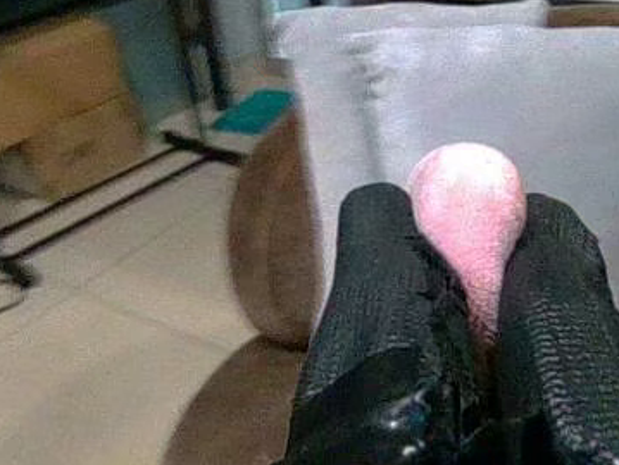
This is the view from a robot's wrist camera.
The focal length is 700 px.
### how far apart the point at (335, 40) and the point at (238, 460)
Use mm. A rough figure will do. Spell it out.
four hundred twenty-three millimetres

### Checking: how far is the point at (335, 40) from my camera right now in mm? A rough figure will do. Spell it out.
six hundred fifty-one millimetres

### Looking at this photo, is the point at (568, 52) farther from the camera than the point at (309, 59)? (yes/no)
no

